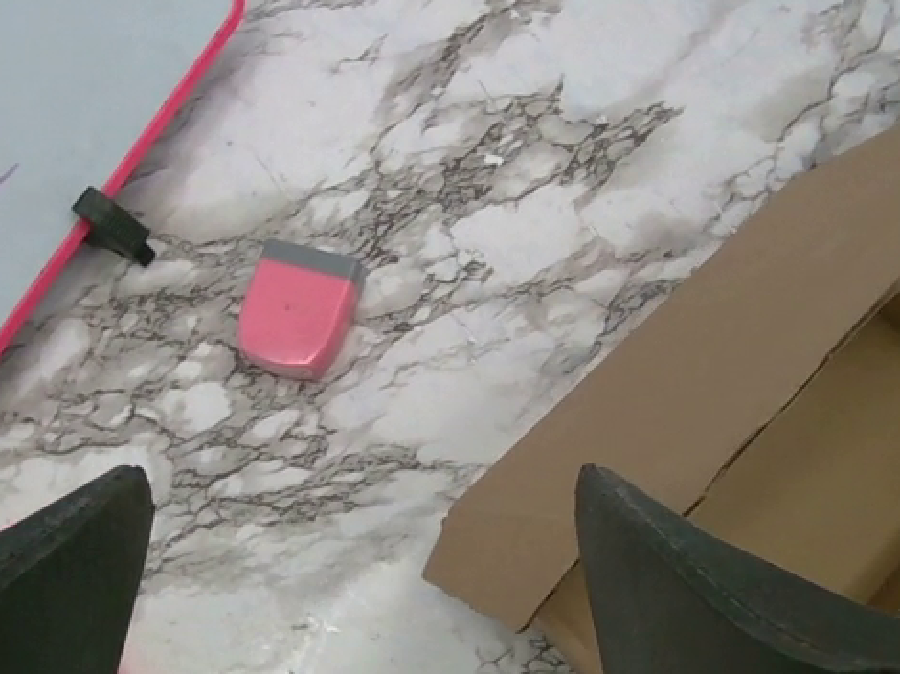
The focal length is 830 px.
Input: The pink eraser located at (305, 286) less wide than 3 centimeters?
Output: No
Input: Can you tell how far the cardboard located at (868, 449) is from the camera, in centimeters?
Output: 32 centimeters
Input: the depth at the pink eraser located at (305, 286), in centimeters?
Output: 34 centimeters
